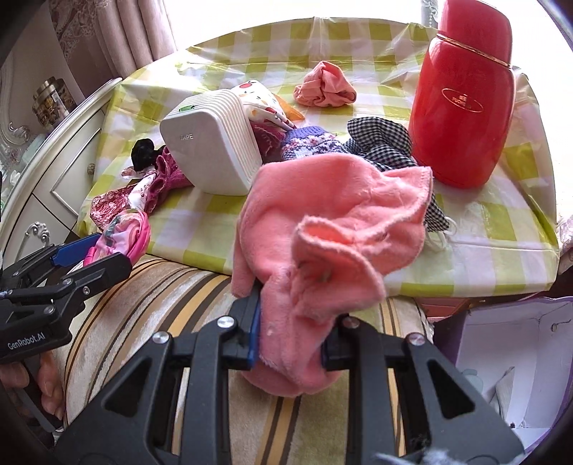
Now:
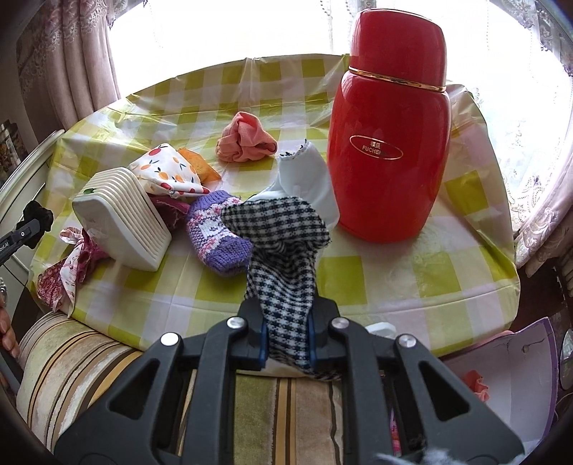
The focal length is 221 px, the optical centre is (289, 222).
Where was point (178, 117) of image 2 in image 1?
[245, 66]
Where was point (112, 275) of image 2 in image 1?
[189, 203]
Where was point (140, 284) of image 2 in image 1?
[226, 208]
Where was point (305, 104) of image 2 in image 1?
[374, 63]
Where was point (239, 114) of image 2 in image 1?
[322, 63]
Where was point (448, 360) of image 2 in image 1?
[503, 304]
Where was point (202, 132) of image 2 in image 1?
[273, 81]
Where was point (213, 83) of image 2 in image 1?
[281, 37]
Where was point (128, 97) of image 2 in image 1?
[188, 49]
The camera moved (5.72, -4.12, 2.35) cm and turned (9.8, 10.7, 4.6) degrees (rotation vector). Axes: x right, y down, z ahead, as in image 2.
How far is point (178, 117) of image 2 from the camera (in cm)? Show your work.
In image 1: (245, 66)
Lens distortion: too large to triangulate
Estimated depth: about 49.2 cm
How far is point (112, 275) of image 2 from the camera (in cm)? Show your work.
In image 1: (189, 203)
Lens distortion: too large to triangulate
Estimated depth: about 22.0 cm
